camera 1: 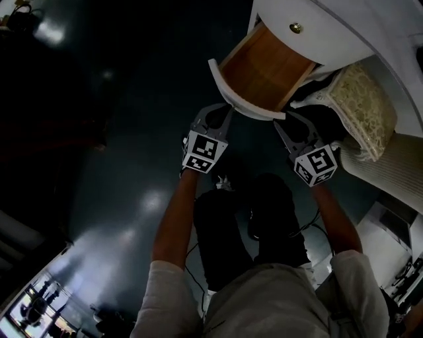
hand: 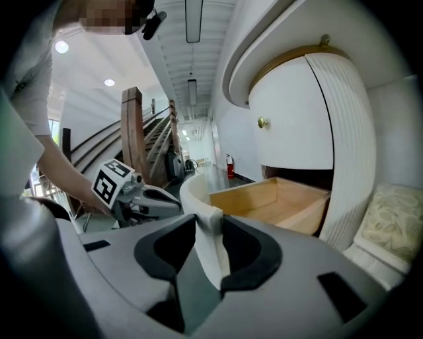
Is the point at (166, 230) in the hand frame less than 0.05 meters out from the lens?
No.

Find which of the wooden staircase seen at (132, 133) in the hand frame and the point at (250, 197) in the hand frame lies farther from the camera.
The wooden staircase seen at (132, 133) in the hand frame.

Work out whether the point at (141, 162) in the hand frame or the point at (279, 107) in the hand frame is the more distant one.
The point at (141, 162) in the hand frame.

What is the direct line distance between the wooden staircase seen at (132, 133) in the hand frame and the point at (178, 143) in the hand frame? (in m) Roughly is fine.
About 2.16 meters.

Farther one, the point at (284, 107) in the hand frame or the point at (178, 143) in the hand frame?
The point at (178, 143) in the hand frame.

